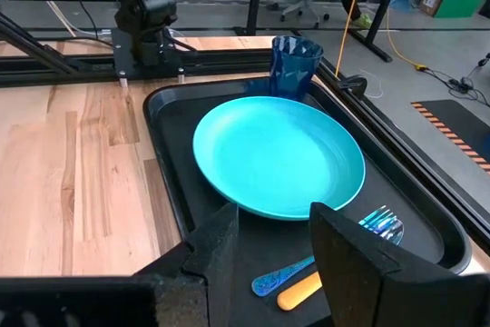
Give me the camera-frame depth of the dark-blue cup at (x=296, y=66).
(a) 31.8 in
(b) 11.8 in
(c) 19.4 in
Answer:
(c)
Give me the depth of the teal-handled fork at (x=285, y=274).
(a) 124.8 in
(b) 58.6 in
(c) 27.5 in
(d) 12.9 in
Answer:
(d)
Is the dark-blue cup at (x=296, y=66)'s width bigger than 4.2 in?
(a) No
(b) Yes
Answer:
(a)
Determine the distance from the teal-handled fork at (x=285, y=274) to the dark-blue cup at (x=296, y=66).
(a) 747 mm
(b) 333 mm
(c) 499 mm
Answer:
(b)
